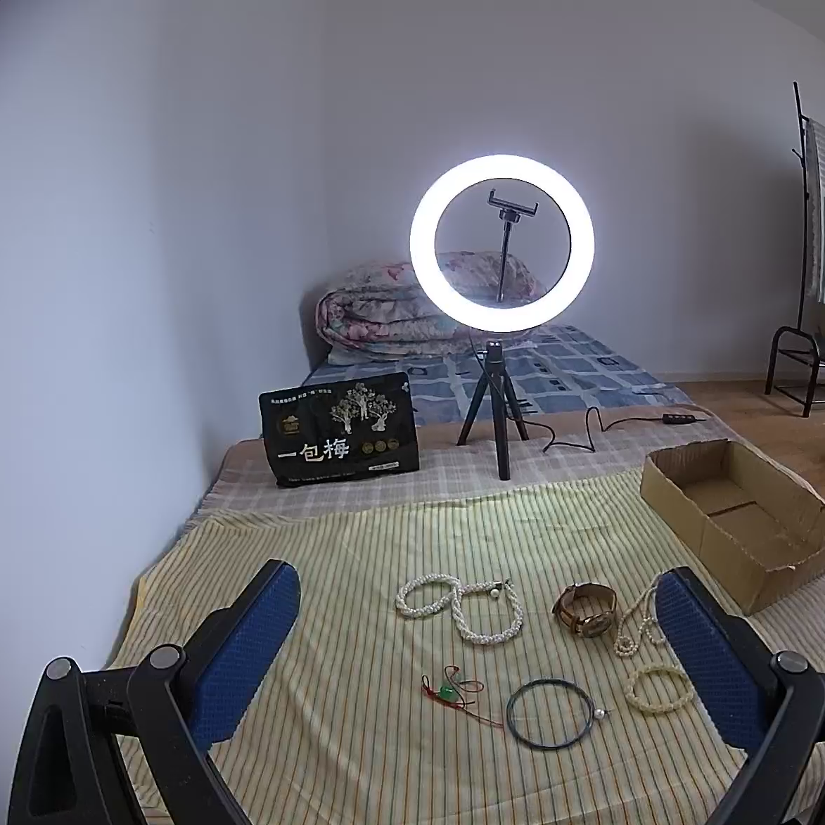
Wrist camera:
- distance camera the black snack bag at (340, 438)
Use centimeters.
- 62.6 centimeters
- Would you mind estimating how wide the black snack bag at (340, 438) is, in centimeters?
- 14.5 centimeters
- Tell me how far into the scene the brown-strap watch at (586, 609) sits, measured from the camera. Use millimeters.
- 393 millimeters
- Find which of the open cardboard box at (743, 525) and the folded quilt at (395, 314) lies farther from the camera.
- the folded quilt
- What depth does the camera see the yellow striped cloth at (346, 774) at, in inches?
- 9.5 inches
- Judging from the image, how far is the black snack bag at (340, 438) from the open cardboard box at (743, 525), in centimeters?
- 57.6 centimeters
